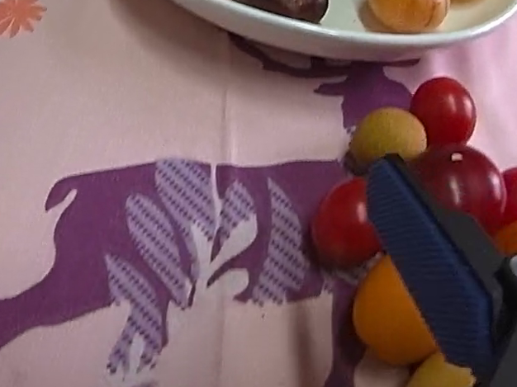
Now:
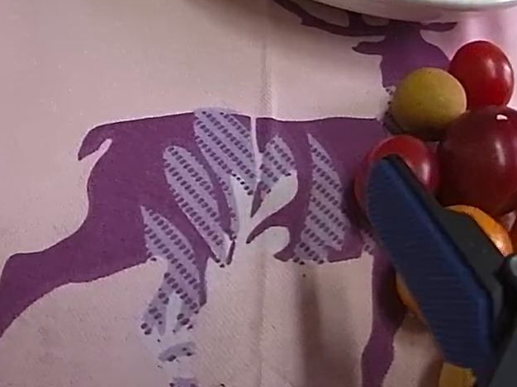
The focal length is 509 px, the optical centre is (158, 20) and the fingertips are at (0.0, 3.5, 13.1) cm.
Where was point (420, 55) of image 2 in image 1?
[382, 93]
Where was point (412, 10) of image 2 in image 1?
[371, 51]
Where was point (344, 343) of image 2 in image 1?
[304, 379]
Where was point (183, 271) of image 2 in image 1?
[146, 313]
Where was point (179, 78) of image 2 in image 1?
[141, 129]
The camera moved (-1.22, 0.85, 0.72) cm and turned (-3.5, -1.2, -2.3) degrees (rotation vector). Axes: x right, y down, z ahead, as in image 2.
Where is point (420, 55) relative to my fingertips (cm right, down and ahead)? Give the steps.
Match in image 1: (382, 93)
Lens distortion: too large to triangulate
Depth by eye ≈ 20.3 cm
Right of the camera ≈ 11.6 cm
Down from the camera ≈ 1.6 cm
From the fingertips = (right, down, depth) − fingertips = (11.6, 1.6, 20.3) − (0.0, 3.5, 13.1) = (11.6, -1.9, 7.2) cm
If I closed now, would that point be between the fingertips? no
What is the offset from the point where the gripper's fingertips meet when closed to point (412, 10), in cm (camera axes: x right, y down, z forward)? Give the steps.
Match in image 1: (371, 51)
Lens distortion: too large to triangulate
Depth by eye ≈ 18.5 cm
Right of the camera ≈ 10.1 cm
Down from the camera ≈ -0.4 cm
From the fingertips = (right, down, depth) − fingertips = (10.1, -0.4, 18.5) − (0.0, 3.5, 13.1) = (10.1, -3.9, 5.4) cm
If I closed now, would that point be between the fingertips? no
